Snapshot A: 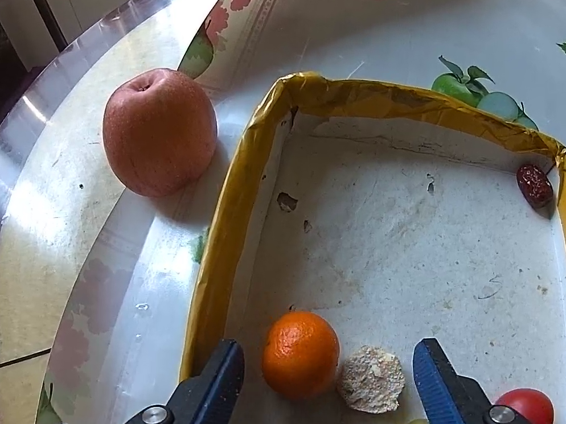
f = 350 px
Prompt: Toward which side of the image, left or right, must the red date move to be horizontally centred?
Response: left

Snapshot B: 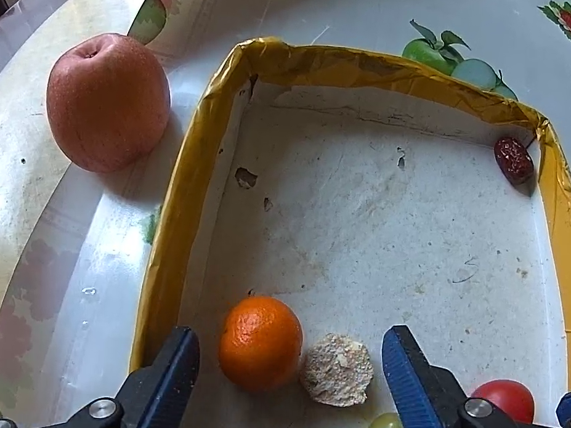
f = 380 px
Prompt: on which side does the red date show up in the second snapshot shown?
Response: right

